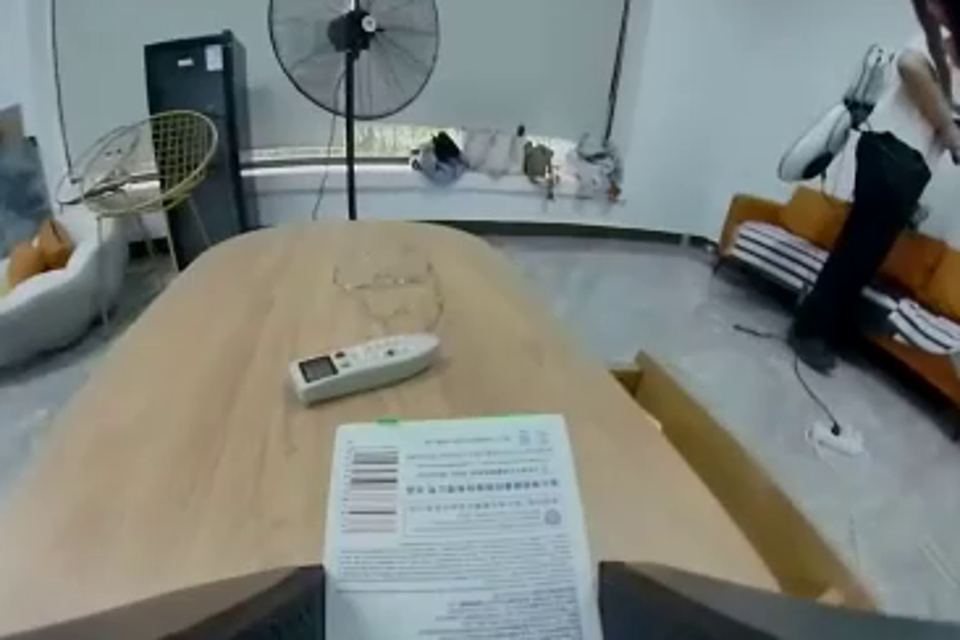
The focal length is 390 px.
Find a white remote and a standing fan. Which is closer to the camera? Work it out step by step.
White remote: at (363, 368), depth ≈ 30.6 cm
Standing fan: at (350, 24), depth ≈ 125.5 cm
Comparison: 30.6 < 125.5
Closer: white remote
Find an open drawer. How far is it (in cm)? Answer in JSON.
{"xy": [738, 476], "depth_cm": 33.5}
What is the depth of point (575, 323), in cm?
149.8
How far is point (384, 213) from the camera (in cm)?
220.4
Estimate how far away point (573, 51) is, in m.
2.059
